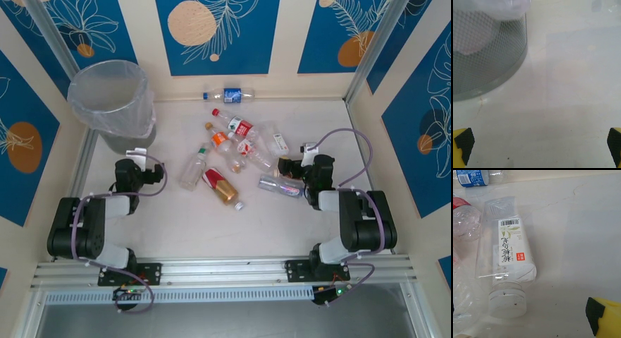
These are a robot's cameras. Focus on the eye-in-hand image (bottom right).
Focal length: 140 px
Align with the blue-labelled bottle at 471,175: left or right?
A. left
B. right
A. left
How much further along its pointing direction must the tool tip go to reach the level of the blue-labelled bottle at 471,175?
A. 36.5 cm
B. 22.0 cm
A. 36.5 cm
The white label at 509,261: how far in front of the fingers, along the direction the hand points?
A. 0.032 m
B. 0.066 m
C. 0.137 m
B. 0.066 m
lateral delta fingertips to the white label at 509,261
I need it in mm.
left 11 mm
